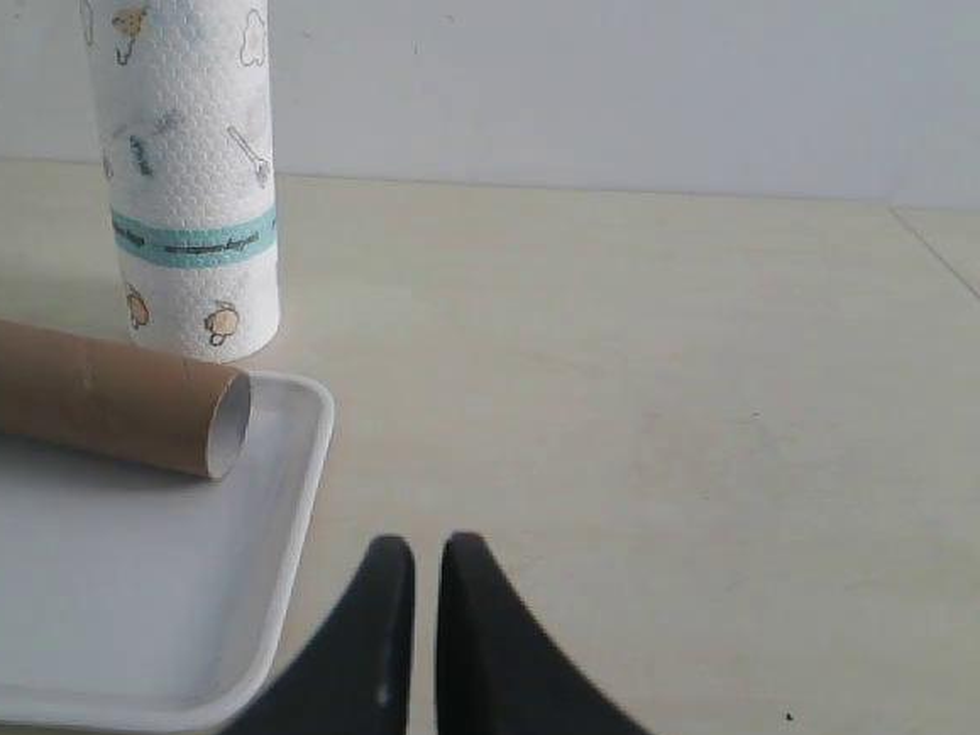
how far do I still have to push forward to be even with the white tray at [83, 591]
(Unit: mm) Format: JSON
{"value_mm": 173}
Gripper vs the printed paper towel roll at [180, 66] in the camera picture: move up or move down to point straight at it? Format: JSON
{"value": "up"}
Tell me whether the jaws would still fall short of the printed paper towel roll at [180, 66] once pushed 400 mm along their axis. Format: JSON
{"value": false}
